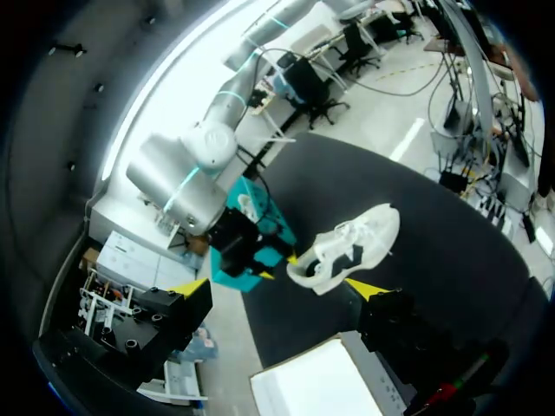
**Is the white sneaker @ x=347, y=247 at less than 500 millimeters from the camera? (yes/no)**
Yes.

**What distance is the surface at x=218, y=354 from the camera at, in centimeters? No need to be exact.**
165 centimeters.

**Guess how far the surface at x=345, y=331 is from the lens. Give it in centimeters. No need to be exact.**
33 centimeters.

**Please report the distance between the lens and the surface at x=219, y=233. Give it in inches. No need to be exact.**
12 inches.

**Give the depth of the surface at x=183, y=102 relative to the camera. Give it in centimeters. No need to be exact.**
234 centimeters.

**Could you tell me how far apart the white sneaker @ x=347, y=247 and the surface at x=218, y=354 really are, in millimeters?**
2276 millimeters.

